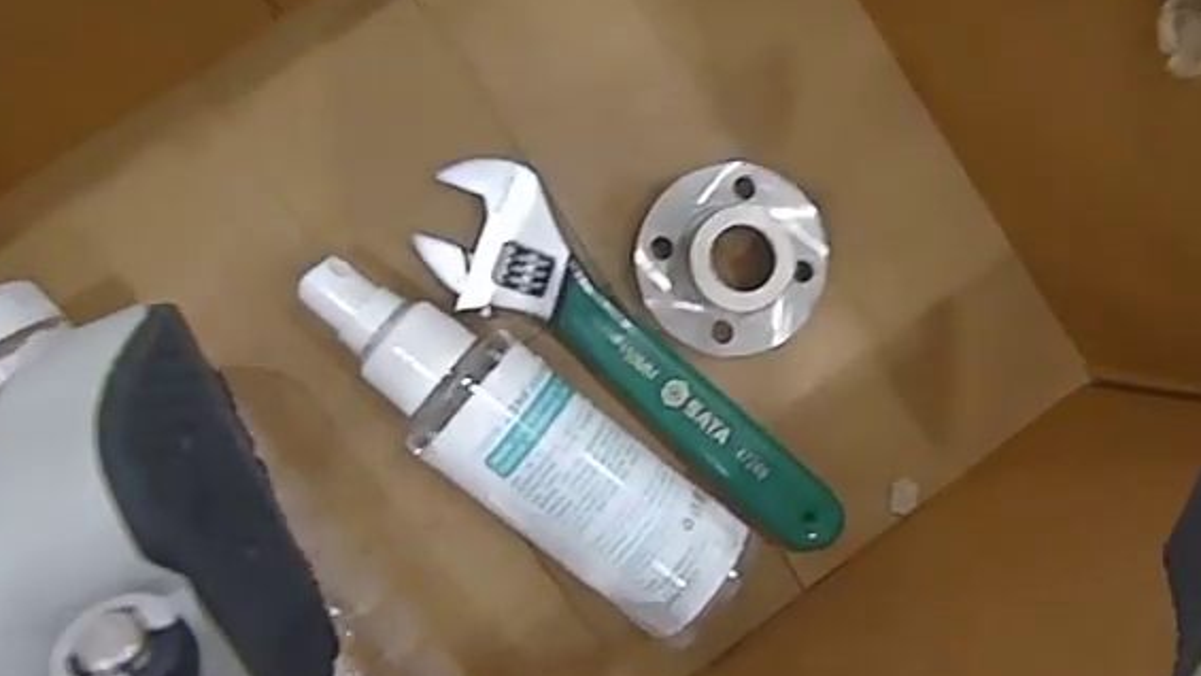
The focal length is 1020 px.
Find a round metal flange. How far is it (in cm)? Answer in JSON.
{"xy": [730, 256], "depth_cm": 30.0}
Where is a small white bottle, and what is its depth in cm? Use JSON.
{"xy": [502, 426], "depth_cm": 25.5}
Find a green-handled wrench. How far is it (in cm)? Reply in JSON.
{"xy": [521, 262], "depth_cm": 28.4}
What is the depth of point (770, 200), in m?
0.300
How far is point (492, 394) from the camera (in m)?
0.256
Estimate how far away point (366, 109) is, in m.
0.283
